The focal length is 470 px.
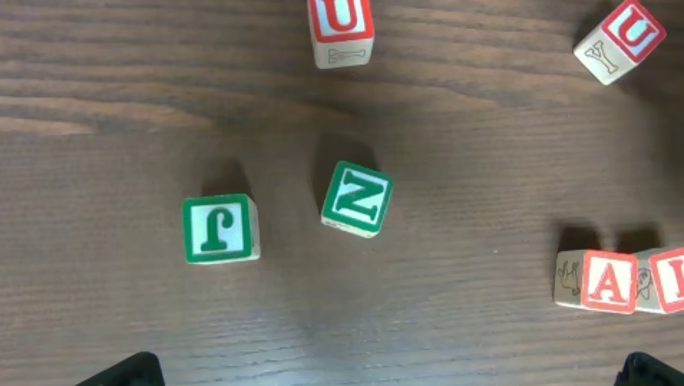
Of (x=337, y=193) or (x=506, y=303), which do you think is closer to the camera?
(x=337, y=193)

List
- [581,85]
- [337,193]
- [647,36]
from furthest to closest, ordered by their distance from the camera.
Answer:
[581,85]
[647,36]
[337,193]

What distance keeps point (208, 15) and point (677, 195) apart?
29.3 centimetres

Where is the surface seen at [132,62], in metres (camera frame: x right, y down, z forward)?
(-0.111, -0.069, 0.263)

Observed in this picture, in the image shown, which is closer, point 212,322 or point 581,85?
point 212,322

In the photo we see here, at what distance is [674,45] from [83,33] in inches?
13.67

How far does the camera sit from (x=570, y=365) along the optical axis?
24.3 cm

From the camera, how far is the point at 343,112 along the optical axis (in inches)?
10.34

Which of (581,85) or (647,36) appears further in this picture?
(581,85)

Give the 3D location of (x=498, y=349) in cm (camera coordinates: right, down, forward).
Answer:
(8.6, 8.5, 24.4)

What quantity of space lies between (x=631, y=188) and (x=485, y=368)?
0.451ft

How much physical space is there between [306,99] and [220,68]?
0.049 m

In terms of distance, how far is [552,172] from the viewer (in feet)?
0.858

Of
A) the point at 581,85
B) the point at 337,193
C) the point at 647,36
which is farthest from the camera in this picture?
the point at 581,85

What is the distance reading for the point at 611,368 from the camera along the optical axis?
0.244 metres

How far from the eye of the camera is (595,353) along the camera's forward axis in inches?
9.65

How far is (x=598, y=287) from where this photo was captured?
0.222 metres

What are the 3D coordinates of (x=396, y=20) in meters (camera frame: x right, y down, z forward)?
(0.032, -0.100, 0.273)

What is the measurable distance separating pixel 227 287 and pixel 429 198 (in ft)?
0.385

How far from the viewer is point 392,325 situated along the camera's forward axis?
244mm

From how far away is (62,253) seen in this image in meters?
0.245

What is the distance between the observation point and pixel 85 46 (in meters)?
0.264

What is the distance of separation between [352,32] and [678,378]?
20.6cm
